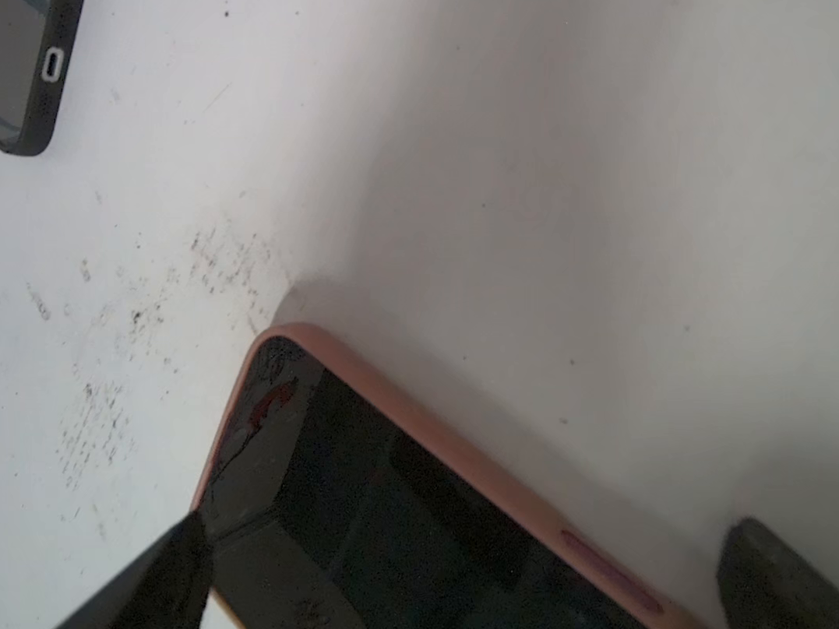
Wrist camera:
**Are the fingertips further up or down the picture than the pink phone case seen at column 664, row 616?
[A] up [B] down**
A

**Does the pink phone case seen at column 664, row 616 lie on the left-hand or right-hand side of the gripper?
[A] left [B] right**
B

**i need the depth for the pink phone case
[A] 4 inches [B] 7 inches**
A

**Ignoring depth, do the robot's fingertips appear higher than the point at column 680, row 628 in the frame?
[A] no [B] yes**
B

